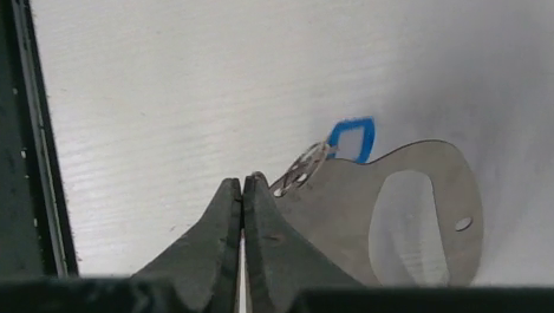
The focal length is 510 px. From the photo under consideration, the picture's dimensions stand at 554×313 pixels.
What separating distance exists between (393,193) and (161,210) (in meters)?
0.13

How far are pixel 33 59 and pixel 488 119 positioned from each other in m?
0.26

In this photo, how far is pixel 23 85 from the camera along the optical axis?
30.9 cm

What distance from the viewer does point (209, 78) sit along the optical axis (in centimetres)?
27.3

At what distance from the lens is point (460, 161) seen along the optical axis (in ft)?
0.81

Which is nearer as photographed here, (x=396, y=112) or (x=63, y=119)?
(x=396, y=112)

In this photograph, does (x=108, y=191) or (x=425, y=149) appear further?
(x=108, y=191)

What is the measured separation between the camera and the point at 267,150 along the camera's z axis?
0.27m

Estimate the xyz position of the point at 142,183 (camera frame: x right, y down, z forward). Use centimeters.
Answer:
(-7.8, 1.6, 29.2)

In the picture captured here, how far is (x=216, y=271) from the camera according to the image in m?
0.08

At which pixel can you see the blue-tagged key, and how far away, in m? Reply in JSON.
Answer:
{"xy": [349, 137], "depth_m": 0.259}

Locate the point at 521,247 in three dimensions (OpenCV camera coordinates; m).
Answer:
(0.114, 0.042, 0.246)

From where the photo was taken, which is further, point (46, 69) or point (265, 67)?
point (46, 69)

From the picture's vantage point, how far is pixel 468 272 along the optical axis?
0.829ft

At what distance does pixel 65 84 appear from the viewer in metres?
0.30

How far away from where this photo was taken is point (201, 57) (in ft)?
0.90

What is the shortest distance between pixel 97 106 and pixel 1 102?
0.07 meters

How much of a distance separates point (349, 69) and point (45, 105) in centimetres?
18.6
